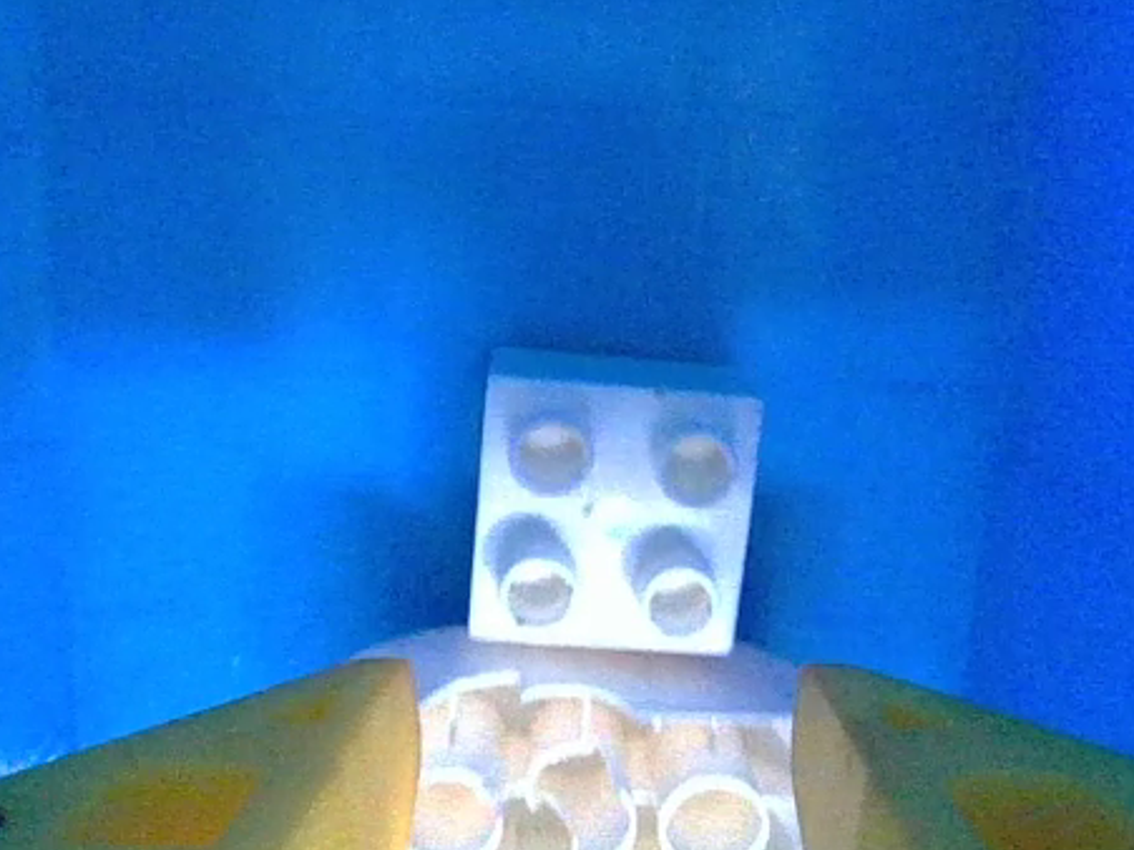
[request] Before I do anything, I need to know how wide the cream square brick seen at (619,501) is. Use centimeters. Digits only.
[reply] 3.1
[request] how far between the cream oblong brick seen at (592,823) and the cream square brick seen at (619,501)
Use centimeters. Digits only.
[reply] 4.0
[request] Depth of the cream oblong brick seen at (592,823) from the viewer in centimeters? Digits only.
[reply] 11.6
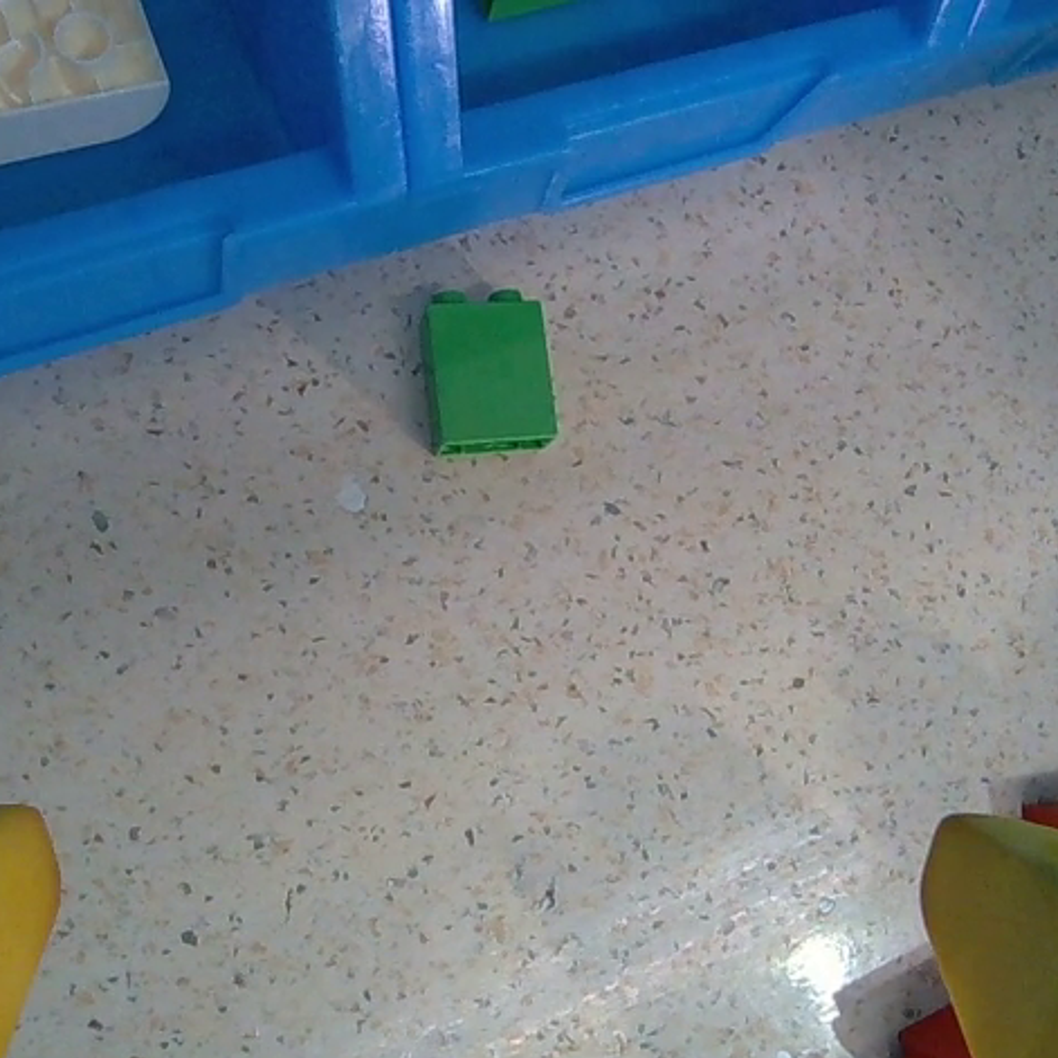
[request] Before I do anything, I need to know how wide the lone green brick is. Use centimeters. Digits only.
[reply] 3.4
[request] Depth of the lone green brick from the viewer in centimeters? Digits only.
[reply] 23.0
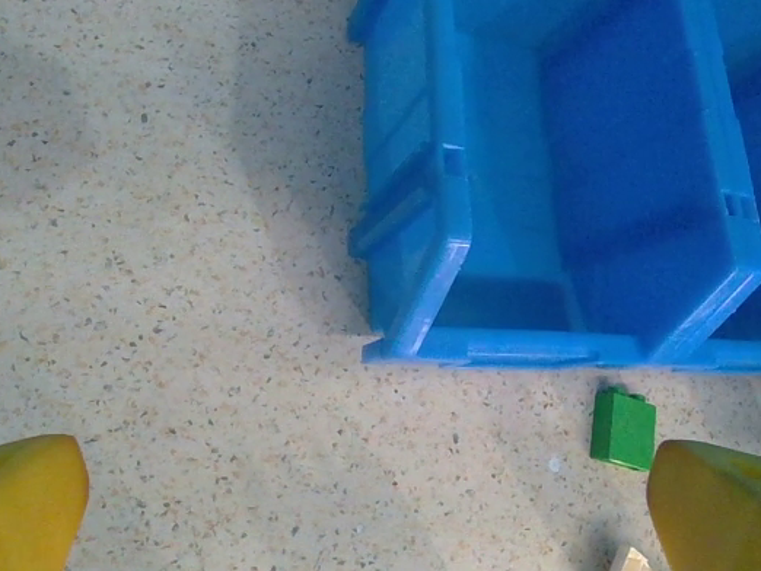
[request] Before I do anything, I need to know how wide the green brick is. Use centimeters. Digits only.
[reply] 3.6
[request] Depth of the green brick from the viewer in centimeters? Digits only.
[reply] 32.1
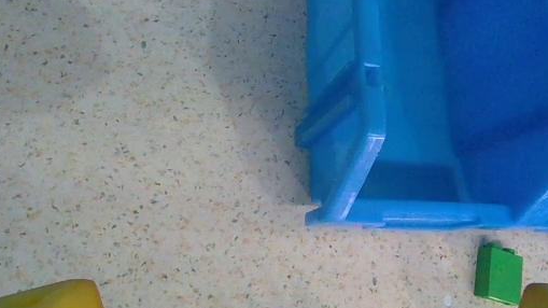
[request] Depth of the green brick from the viewer in centimeters? Digits only.
[reply] 32.1
